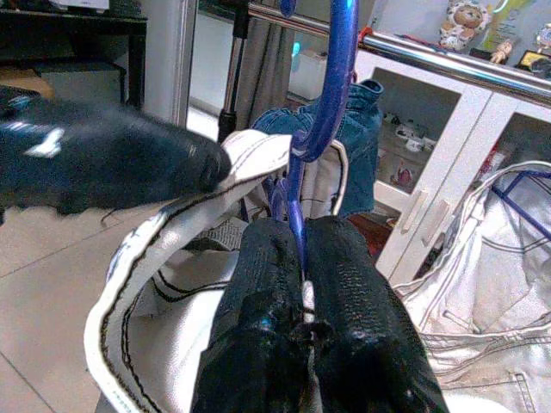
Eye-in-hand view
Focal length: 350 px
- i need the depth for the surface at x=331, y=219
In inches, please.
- ~3.5 inches
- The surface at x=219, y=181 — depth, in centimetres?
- ~9.7 centimetres
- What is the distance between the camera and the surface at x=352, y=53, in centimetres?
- ~6.3 centimetres
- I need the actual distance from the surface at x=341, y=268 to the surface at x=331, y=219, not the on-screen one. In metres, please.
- ~0.023 metres
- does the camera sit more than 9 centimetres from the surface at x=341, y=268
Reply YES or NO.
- NO
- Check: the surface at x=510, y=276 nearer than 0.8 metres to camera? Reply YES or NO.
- YES
